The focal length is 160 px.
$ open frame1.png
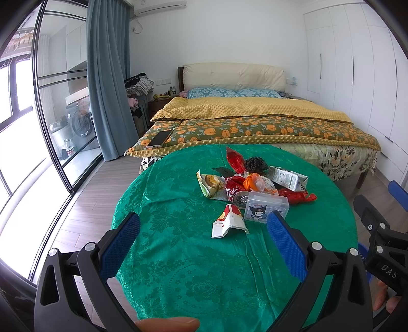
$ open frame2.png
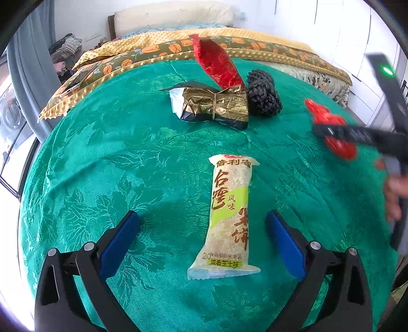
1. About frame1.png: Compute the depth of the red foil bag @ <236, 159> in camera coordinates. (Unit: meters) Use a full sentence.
The red foil bag @ <236, 159> is at a depth of 0.411 m.
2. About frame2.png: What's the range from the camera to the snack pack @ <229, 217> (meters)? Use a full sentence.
Seen from the camera, the snack pack @ <229, 217> lies at a depth of 0.090 m.
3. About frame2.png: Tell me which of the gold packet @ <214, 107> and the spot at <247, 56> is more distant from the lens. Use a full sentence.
Ranking the gold packet @ <214, 107> and the spot at <247, 56> by depth, the farther comes out as the spot at <247, 56>.
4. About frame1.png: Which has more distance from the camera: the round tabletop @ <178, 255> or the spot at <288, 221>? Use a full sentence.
Of the spot at <288, 221> and the round tabletop @ <178, 255>, the more distant from the viewpoint is the spot at <288, 221>.
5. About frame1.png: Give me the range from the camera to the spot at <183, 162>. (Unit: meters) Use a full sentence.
The spot at <183, 162> is at a depth of 0.541 m.
